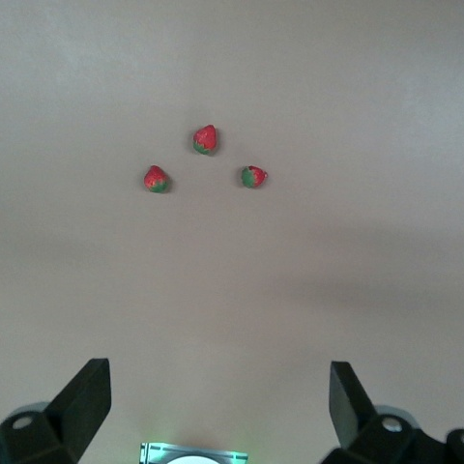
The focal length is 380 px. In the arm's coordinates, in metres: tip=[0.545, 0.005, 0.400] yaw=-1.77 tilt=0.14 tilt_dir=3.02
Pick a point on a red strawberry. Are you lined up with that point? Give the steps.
Red strawberry: at (156, 179)
Going straight down, the gripper lands at: (234, 204)
Error right in the image: about -0.107 m
Error up in the image: about 0.043 m
Image right, in the arm's axes = (cos(yaw), sin(yaw)) = (cos(-1.77), sin(-1.77)) = (-0.198, -0.980)
Image up, in the arm's axes = (-sin(yaw), cos(yaw)) = (0.980, -0.198)
Move = error right * image right + error up * image up = -0.107 * (-0.198, -0.980) + 0.043 * (0.980, -0.198) = (0.063, 0.096) m
Target = tip + move = (0.545, 0.005) + (0.063, 0.096) = (0.608, 0.101) m
Length of the move = sqrt(0.063^2 + 0.096^2) = 0.115 m
Lined up (within 0.02 m)? 0.115 >= 0.02, so no
